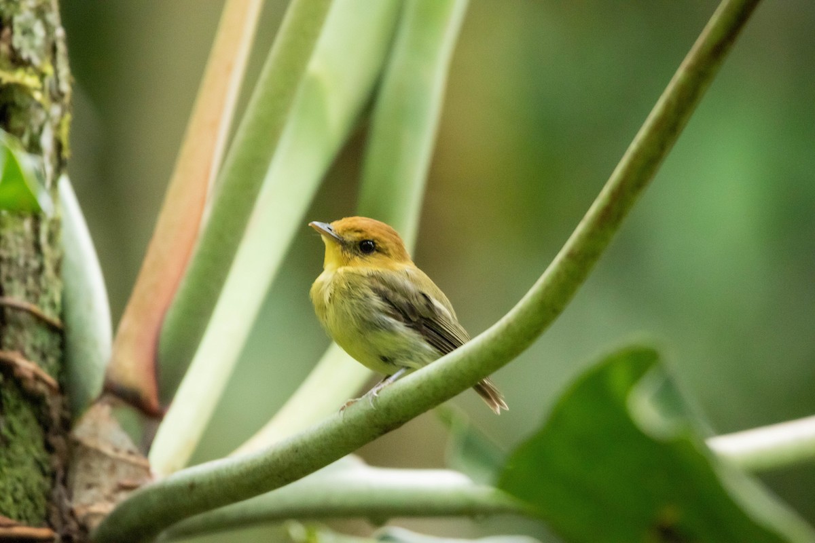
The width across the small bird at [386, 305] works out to 39 millimetres.
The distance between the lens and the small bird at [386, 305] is 470 millimetres.
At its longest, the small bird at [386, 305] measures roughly 92 millimetres.
